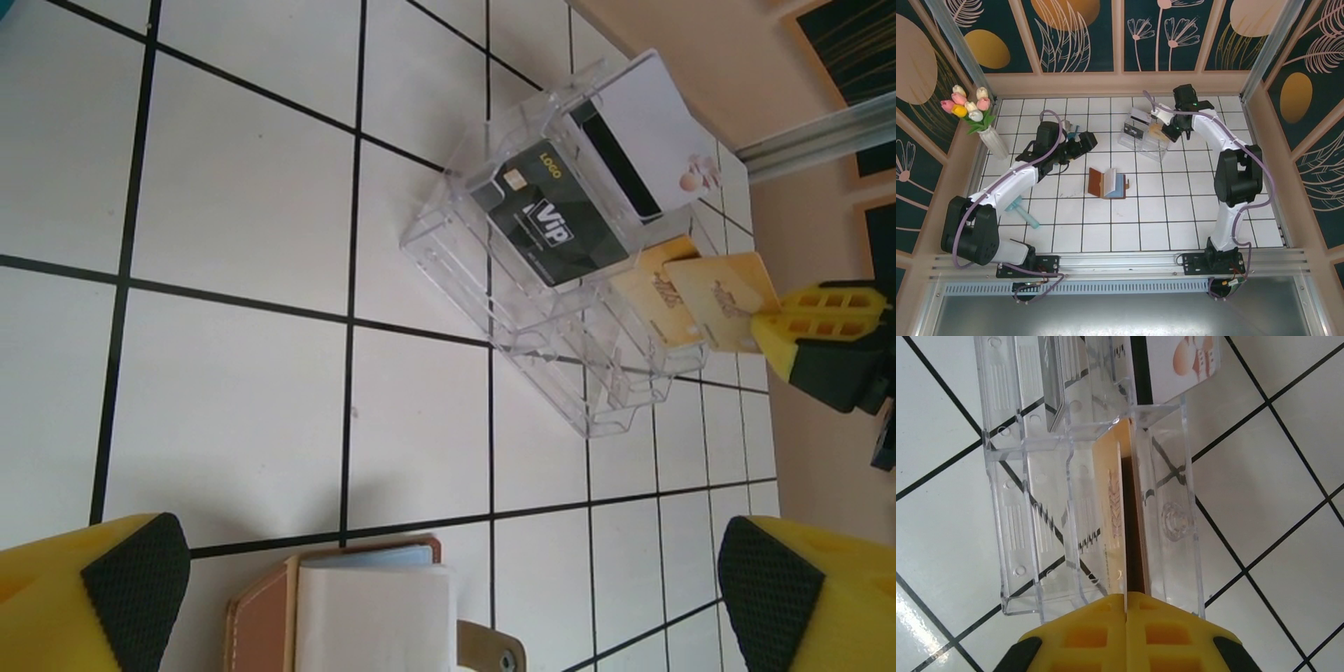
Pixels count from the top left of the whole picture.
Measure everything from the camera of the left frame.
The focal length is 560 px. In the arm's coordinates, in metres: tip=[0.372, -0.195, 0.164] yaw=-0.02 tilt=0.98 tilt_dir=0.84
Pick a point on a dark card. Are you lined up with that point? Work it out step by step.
Dark card: pixel (553, 224)
Going straight down, the gripper lands at: (158, 497)
Gap right in the picture ≈ 0.168 m
Gap up in the picture ≈ 0.140 m
Picture right, in the arm's axes = (cos(yaw), sin(yaw)) = (cos(-0.02), sin(-0.02)) = (1.000, -0.020)
Picture up, in the arm's axes = (-sin(yaw), cos(yaw)) = (0.020, 1.000)
Move = gap right · picture right + gap up · picture up = 0.168 · (1.000, -0.020) + 0.140 · (0.020, 1.000) = (0.171, 0.137) m
Target = tip + move = (0.372, -0.195) + (0.171, 0.137) = (0.543, -0.058) m
Distance to move = √(0.171² + 0.137²) = 0.219 m
Lined up (within 0.02 m)? 0.219 ≥ 0.02, so no
